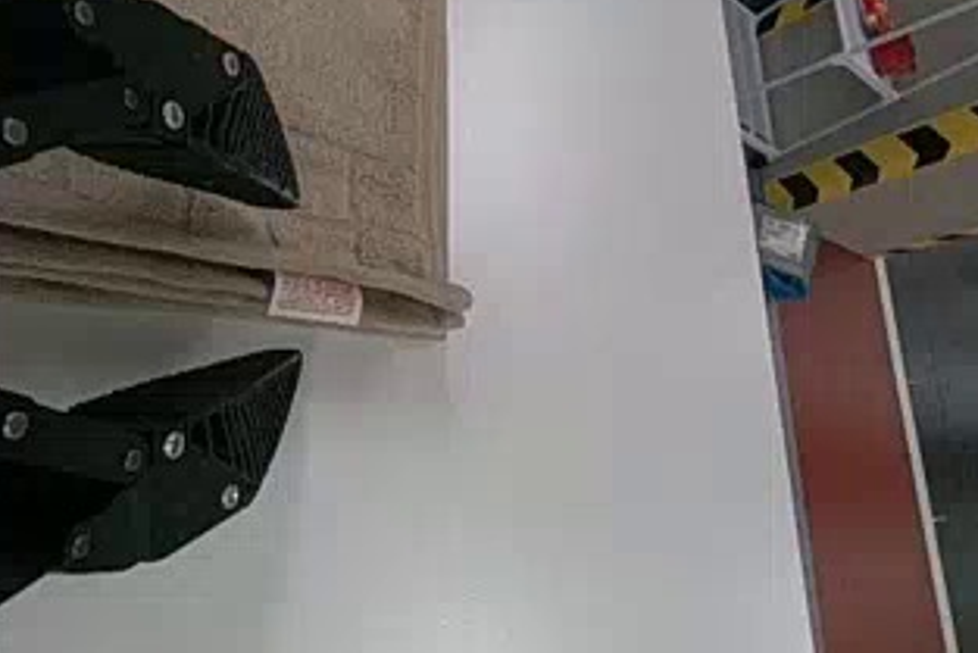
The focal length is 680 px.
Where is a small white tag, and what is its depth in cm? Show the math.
Location: (320, 301)
Edges: (271, 293), (361, 306)
Size in the image = √((361 - 271)² + (306 - 293)²) = 91 px
Real size ≈ 3.0 cm
Depth = focal length × real size / size in the image = 680 × 3.0 / 91 = 22.4 cm
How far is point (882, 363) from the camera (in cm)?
259.2
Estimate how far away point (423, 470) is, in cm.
25.5
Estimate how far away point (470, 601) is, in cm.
25.2
